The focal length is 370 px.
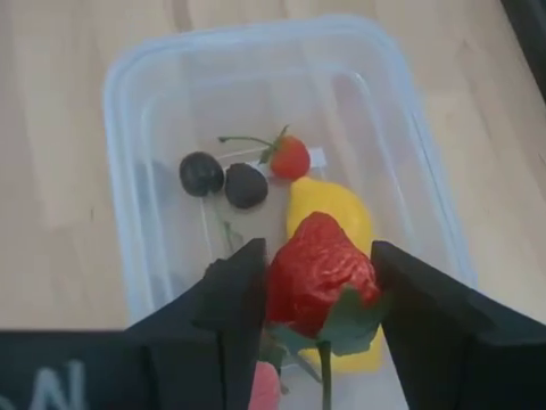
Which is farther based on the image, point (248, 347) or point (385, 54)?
point (385, 54)

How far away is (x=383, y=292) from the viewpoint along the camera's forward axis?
0.09m

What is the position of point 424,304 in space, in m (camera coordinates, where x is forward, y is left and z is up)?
(0.075, -0.032, -0.021)

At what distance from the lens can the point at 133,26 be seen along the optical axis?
24.5 centimetres

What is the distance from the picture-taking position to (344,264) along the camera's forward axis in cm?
9.3

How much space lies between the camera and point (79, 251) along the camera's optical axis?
0.21 metres

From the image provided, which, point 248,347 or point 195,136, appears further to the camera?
point 195,136

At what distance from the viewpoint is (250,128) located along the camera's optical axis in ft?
0.77

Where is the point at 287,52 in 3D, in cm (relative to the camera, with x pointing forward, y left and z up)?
(24.8, -1.0, 10.4)

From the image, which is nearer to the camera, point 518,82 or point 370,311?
point 370,311

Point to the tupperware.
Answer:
[151,80]

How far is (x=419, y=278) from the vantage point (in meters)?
0.08

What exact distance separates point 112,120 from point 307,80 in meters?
0.15

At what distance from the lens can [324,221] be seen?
0.11 m

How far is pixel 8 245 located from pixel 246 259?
0.18m

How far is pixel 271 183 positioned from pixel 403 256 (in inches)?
5.46

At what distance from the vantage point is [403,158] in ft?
0.78

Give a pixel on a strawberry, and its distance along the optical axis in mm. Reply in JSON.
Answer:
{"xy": [317, 277], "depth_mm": 92}

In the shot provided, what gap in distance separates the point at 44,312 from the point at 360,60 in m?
0.24
